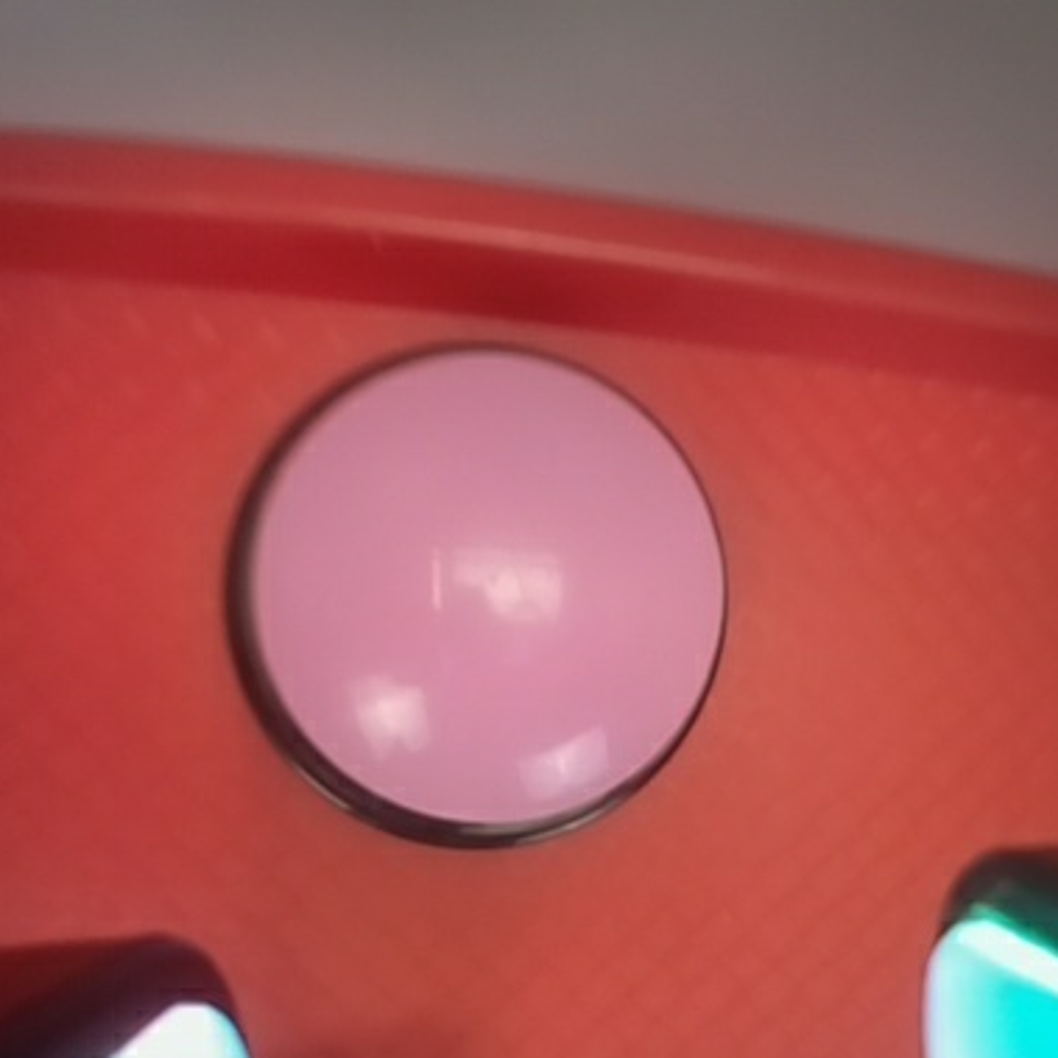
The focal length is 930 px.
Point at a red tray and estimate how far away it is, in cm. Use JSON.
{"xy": [1020, 501], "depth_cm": 19.0}
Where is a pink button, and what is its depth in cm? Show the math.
Pixel: (478, 568)
Edges: (235, 595), (724, 595)
Apparent span = 724 - 235 = 489 px
Physical span: about 7.3 cm
Depth = focal length * physical span / apparent span = 930 * 7.3 / 489 = 13.9 cm
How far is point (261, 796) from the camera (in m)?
0.165
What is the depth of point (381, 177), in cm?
15.0
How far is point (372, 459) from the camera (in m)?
0.133
